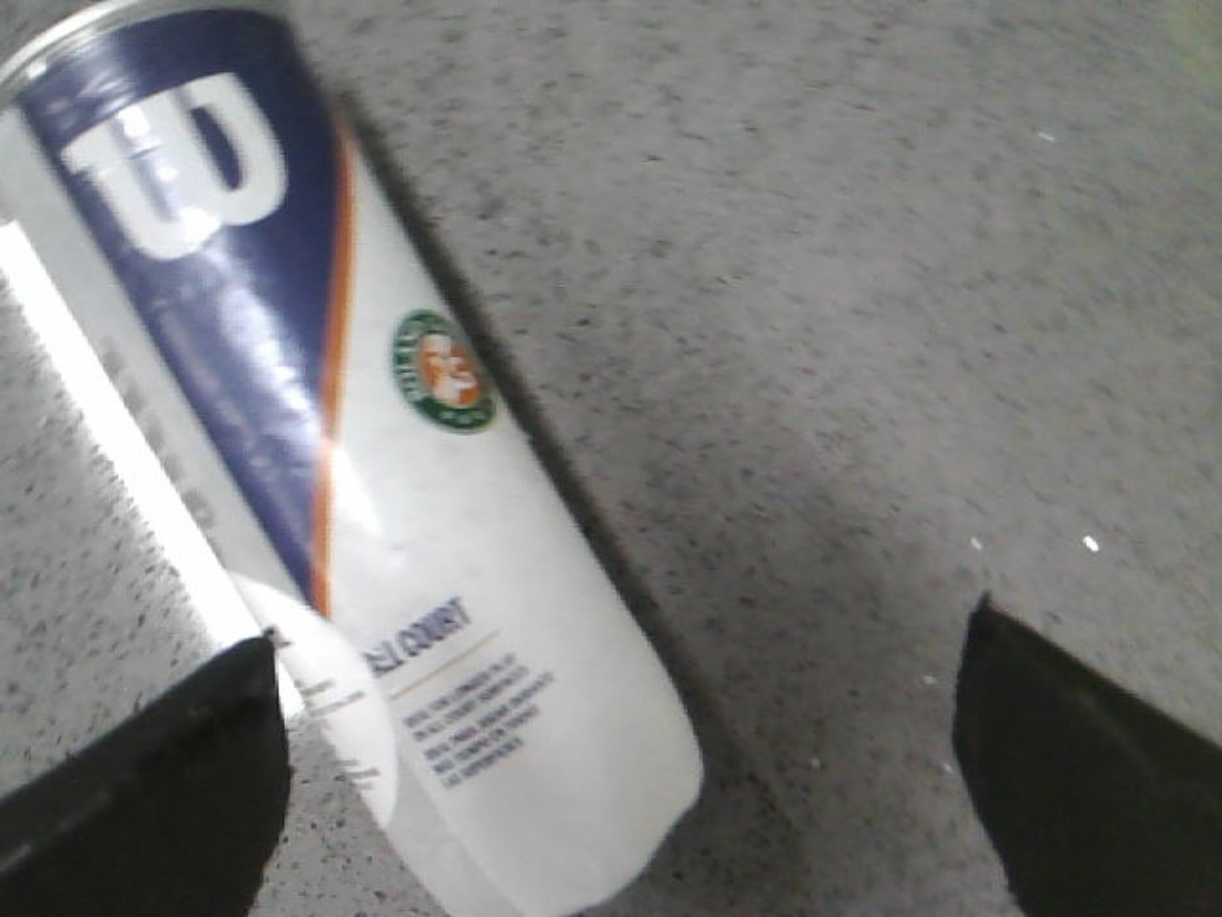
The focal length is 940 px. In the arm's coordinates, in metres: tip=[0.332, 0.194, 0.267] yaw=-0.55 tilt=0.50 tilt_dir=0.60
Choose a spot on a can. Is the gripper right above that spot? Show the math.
Can: pixel (197, 201)
Going straight down, the gripper lands at: (547, 632)
Error right in the image ≈ -0.064 m
Error up in the image ≈ 0.081 m
Image right, in the arm's axes = (cos(yaw), sin(yaw)) = (cos(-0.55), sin(-0.55)) = (0.853, -0.523)
Image up, in the arm's axes = (-sin(yaw), cos(yaw)) = (0.523, 0.853)
Move = error right × image right + error up × image up = -0.064 × (0.853, -0.523) + 0.081 × (0.523, 0.853) = (-0.012, 0.103) m
Target = tip + move = (0.332, 0.194) + (-0.012, 0.103) = (0.320, 0.297) m
Distance to move = √((-0.012)² + 0.103²) = 0.104 m
Lined up (within 0.02 m)? 0.104 ≥ 0.02, so no
